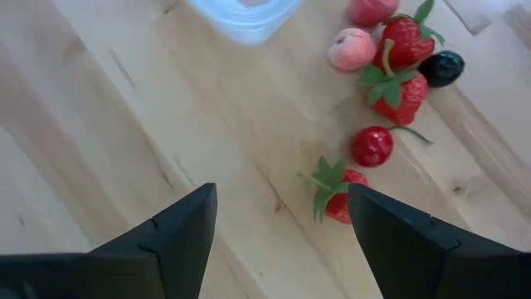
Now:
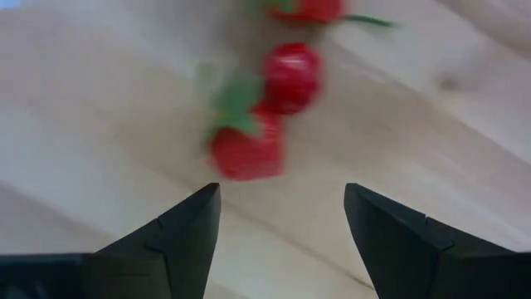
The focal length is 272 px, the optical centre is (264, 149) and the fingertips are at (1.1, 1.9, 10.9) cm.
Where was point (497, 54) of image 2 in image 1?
[488, 183]
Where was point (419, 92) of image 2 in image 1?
[440, 189]
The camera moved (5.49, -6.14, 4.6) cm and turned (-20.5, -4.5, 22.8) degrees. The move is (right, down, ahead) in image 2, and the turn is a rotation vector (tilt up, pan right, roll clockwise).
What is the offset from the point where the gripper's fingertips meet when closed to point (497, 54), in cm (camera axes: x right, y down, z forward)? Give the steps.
Same point in image 1: (488, 183)
Lens distortion: small
With the camera's turn undone = (488, 183) rotated by (20.5, 4.5, -22.8) degrees = (522, -25)
Shift in y = -25 - 54 = -79 px
Pixels from centre = -25 - 149 = -174 px
Depth = (focal length * move down - pixels from centre * move ahead) / shift = (272 * (-6.14) - (-174) * 4.6) / (-79) = (-1670.08 - (-800.4)) / (-79) = -869.68 / (-79) = 11.0 cm
Right of the camera ~ 9.6 cm
Down from the camera ~ -3.9 cm
Offset = (right, down, depth) - fingertips = (9.6, -3.9, 11.0) - (1.1, 1.9, 10.9) = (8.5, -5.8, 0.1) cm
Would closing now pinch that exact spot? no
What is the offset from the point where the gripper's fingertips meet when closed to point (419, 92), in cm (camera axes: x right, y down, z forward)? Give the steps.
Same point in image 1: (440, 189)
Lens distortion: small
With the camera's turn undone = (440, 189) rotated by (20.5, 4.5, -22.8) degrees = (465, 7)
Shift in y = 7 - 92 = -85 px
Pixels from centre = 7 - 149 = -142 px
Depth = (focal length * move down - pixels from centre * move ahead) / shift = (272 * (-6.14) - (-142) * 4.6) / (-85) = (-1670.08 - (-653.2)) / (-85) = -1016.88 / (-85) = 12.0 cm
Right of the camera = (x - centre x) * depth / focal length = (419 - 264) * 12.0 / 272 = 6.8 cm
Down from the camera = (y - centre y) * depth / focal length = (92 - 149) * 12.0 / 272 = -2.5 cm
Offset = (right, down, depth) - fingertips = (6.8, -2.5, 12.0) - (1.1, 1.9, 10.9) = (5.7, -4.4, 1.1) cm
Would closing now pinch that exact spot? no
